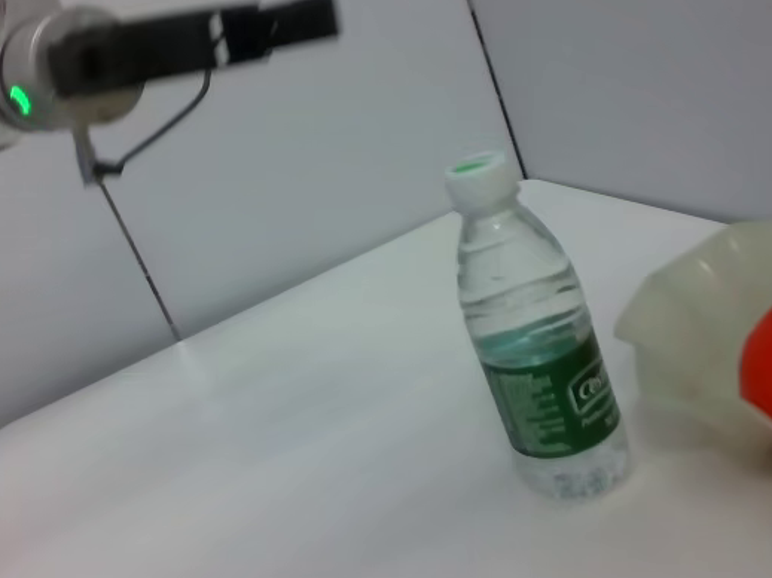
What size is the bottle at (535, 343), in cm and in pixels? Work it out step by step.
Real size ~ 18.0 cm
Edge pixels: (474, 158), (587, 496)
Size in the image = sqrt((587 - 474)**2 + (496 - 158)**2) = 356 px
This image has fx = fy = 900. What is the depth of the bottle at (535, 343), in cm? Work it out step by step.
Depth = focal length * real size / size in the image = 900 * 18.0 / 356 = 45.5 cm
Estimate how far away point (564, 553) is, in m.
0.43
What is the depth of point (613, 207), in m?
0.80
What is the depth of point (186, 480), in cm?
62.0
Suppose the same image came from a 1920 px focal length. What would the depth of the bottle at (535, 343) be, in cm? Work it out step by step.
Depth = focal length * real size / size in the image = 1920 * 18.0 / 356 = 97.1 cm
